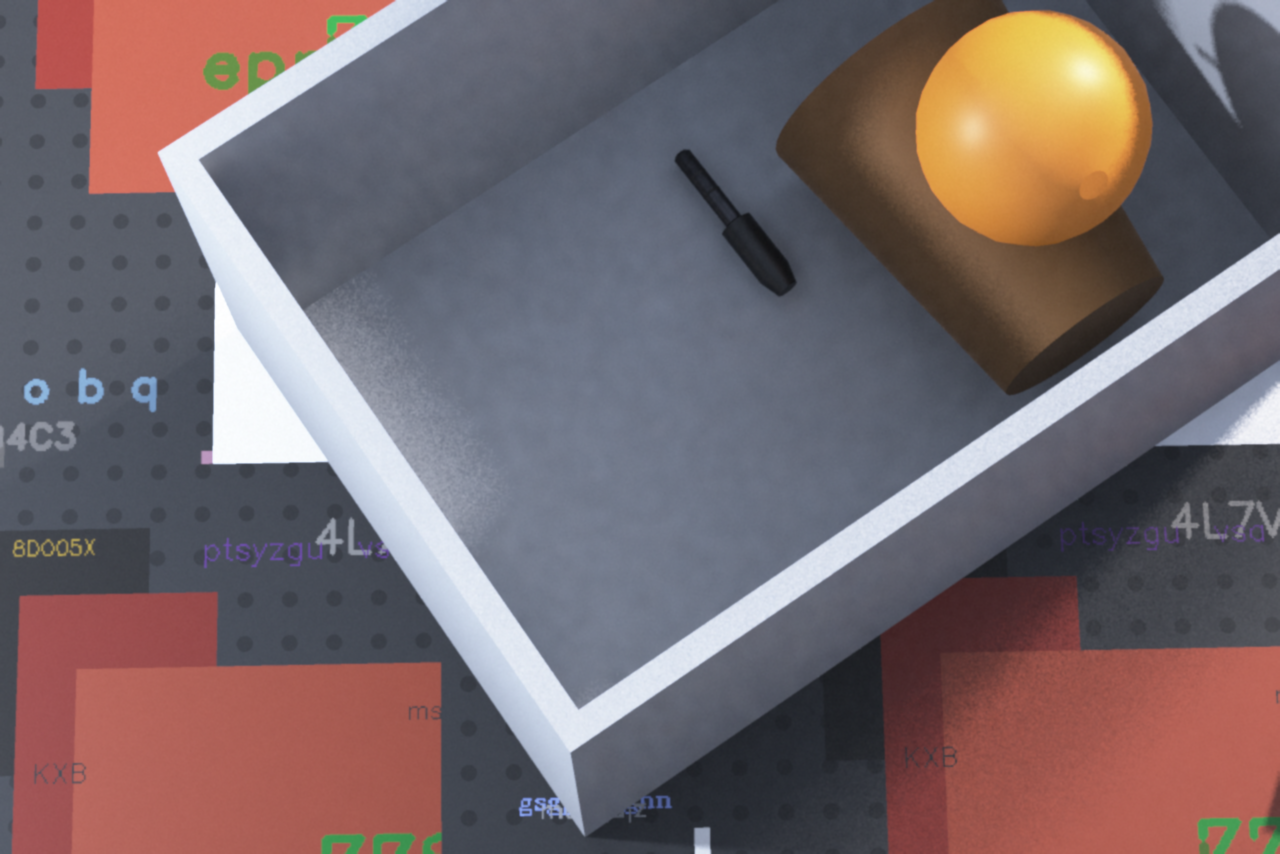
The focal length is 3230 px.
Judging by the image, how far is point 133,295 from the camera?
1048 mm

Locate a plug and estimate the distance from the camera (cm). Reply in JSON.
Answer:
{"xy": [740, 230], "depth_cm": 103.8}

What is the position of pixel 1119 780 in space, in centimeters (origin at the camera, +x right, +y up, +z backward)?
(14.9, -11.0, -100.7)

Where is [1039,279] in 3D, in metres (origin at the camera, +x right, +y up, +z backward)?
(0.120, 0.044, -0.968)

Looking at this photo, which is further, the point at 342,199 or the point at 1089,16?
the point at 1089,16

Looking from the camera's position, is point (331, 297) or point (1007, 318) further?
point (331, 297)

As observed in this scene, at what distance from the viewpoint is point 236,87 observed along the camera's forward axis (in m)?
1.066

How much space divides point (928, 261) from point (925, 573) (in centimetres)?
9.6

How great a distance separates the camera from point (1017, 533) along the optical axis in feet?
3.319

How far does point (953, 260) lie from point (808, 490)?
96mm

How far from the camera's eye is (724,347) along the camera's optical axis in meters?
1.040

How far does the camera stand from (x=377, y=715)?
1013 millimetres

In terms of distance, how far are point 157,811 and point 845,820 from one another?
0.214m

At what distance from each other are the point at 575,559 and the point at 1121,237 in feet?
0.651

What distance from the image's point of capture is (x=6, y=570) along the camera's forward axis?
102.6 cm

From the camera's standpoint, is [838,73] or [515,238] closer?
[838,73]

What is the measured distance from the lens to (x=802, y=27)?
1.067m

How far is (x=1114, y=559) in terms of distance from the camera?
3.361ft
